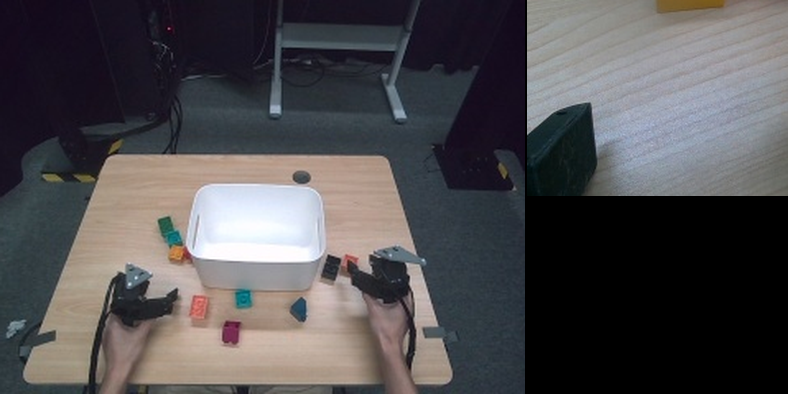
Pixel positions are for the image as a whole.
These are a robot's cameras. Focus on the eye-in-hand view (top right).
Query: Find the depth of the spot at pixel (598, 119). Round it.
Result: About 0.11 m from the camera.
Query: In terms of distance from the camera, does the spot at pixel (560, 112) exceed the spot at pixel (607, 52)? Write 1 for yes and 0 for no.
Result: 0
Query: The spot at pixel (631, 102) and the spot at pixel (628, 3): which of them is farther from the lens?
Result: That would be the spot at pixel (628, 3).
